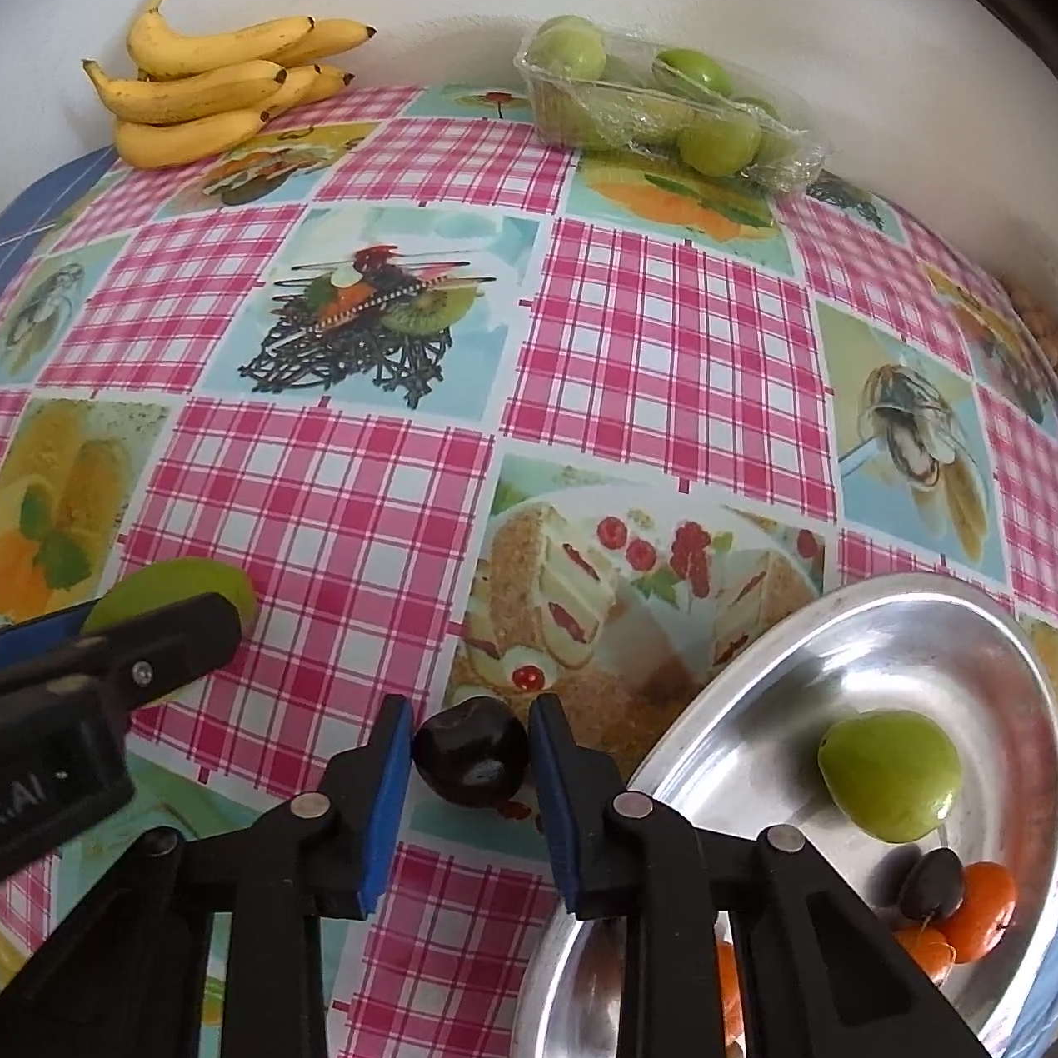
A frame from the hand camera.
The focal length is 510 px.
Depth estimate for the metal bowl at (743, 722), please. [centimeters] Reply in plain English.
I'd estimate 11.8 centimeters.
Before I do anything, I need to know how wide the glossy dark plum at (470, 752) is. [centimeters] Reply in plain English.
2.8 centimeters, roughly.
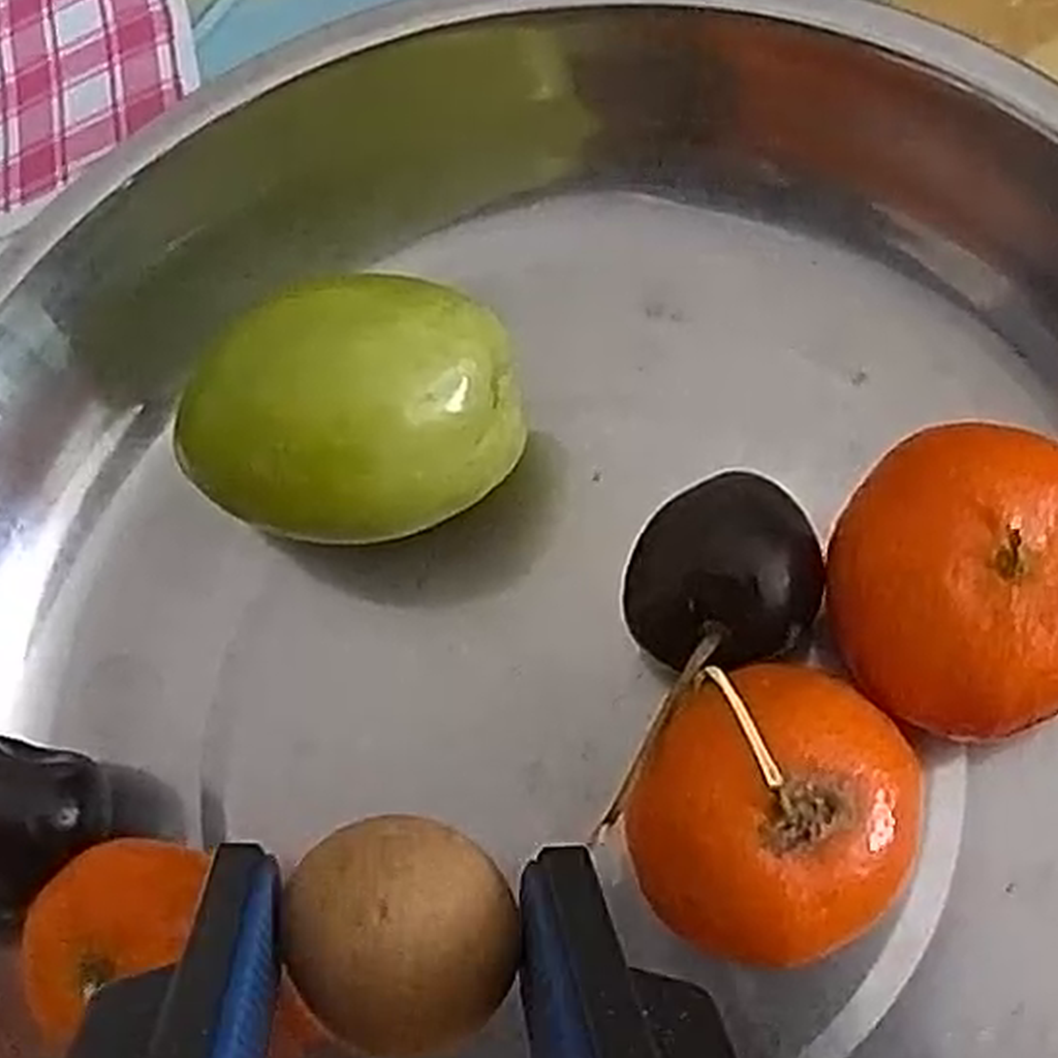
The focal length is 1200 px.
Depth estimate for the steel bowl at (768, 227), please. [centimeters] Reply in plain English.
I'd estimate 17.8 centimeters.
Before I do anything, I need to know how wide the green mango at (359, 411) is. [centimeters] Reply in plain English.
5.2 centimeters, roughly.
